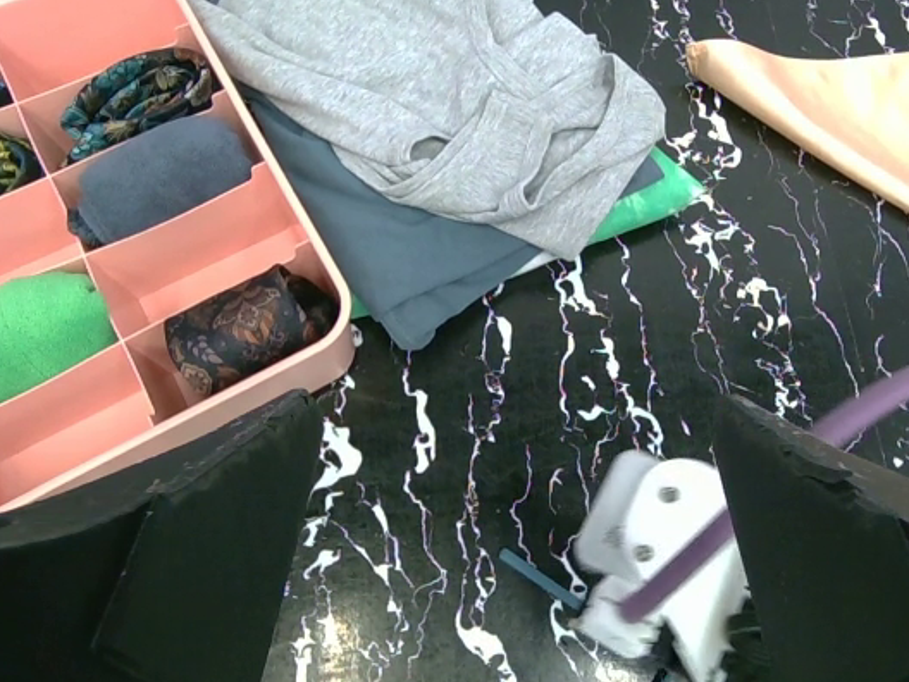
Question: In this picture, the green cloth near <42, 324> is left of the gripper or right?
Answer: Left.

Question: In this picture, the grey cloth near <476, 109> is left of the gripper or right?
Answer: Left.

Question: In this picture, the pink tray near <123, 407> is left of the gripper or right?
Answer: Left.

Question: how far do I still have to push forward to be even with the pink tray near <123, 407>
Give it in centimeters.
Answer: 14 cm.

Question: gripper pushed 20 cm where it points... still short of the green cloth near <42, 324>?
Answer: No.

